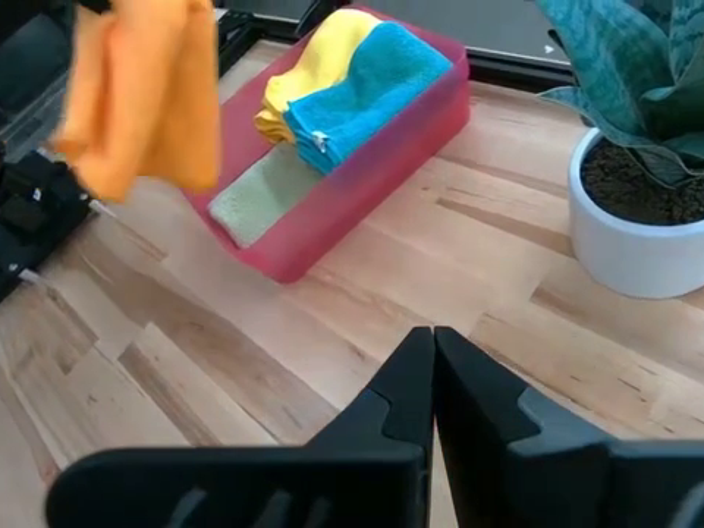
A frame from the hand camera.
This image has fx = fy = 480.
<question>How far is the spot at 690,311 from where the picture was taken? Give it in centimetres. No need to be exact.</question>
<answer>28 cm.</answer>
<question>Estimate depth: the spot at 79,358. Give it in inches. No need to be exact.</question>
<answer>19 in.</answer>
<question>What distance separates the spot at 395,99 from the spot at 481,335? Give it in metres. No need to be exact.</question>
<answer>0.20 m.</answer>
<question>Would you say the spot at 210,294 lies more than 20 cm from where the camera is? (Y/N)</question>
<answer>Y.</answer>
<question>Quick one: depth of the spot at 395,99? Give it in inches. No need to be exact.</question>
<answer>15 in.</answer>
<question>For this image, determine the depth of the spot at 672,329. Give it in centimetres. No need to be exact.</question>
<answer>27 cm.</answer>
